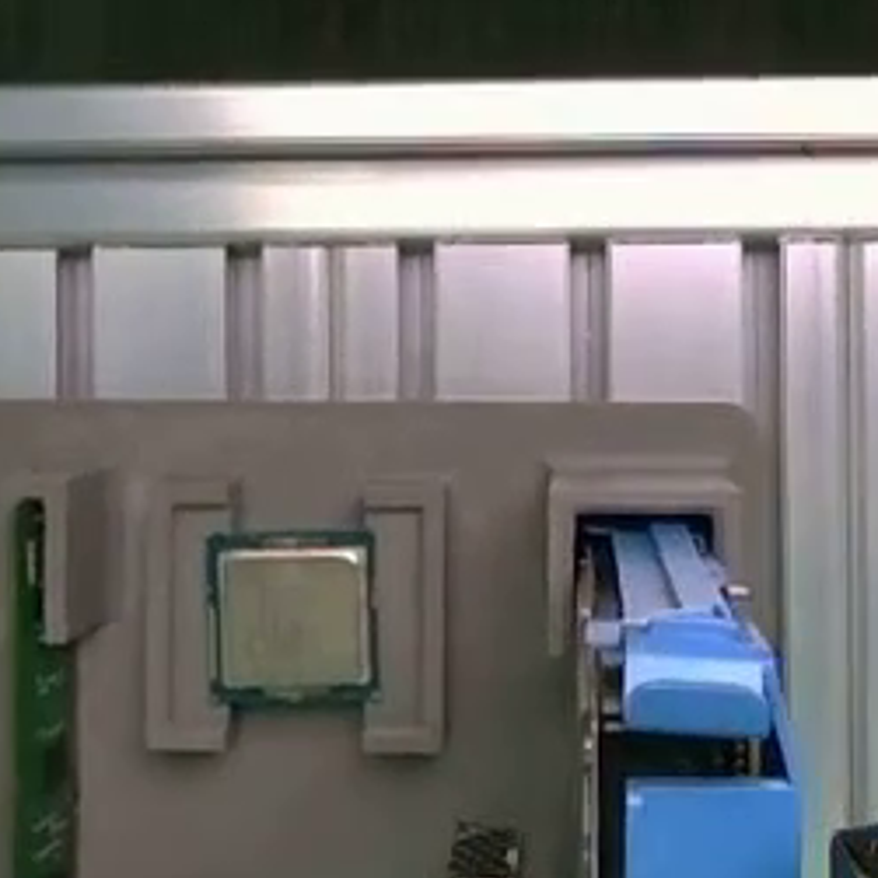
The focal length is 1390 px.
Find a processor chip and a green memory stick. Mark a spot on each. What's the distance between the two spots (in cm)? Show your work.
Processor chip: at (285, 620), depth ≈ 29.7 cm
Green memory stick: at (36, 732), depth ≈ 29.0 cm
Gap across the image ≈ 5.6 cm
Depth gap = 29.7 − 29.0 = 0.7 cm
Distance = √(gap across the image² + depth gap²) = √(5.6² + 0.7²) = 5.6 cm
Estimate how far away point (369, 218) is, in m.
0.318
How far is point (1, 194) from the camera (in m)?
0.319
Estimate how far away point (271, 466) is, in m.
0.309
